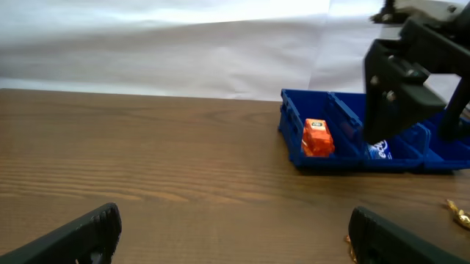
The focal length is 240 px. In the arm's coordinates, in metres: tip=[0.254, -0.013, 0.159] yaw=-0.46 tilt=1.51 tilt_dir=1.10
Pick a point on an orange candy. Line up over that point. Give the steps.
Orange candy: at (317, 138)
Spot straight below the gripper: below the picture
Gap right in the picture ≈ 0.137 m
Gap up in the picture ≈ 0.276 m
Picture right, in the arm's axes = (cos(yaw), sin(yaw)) = (cos(-0.46), sin(-0.46)) = (0.896, -0.444)
Picture up, in the arm's axes = (-sin(yaw), cos(yaw)) = (0.444, 0.896)
Move = gap right × picture right + gap up × picture up = 0.137 × (0.896, -0.444) + 0.276 × (0.444, 0.896) = (0.245, 0.186) m
New position = tip + move = (0.254, -0.013) + (0.245, 0.186) = (0.499, 0.173) m
Distance to move = √(0.245² + 0.186²) = 0.308 m
Lined up to begin with (within 0.02 m)? 0.308 ≥ 0.02, so no
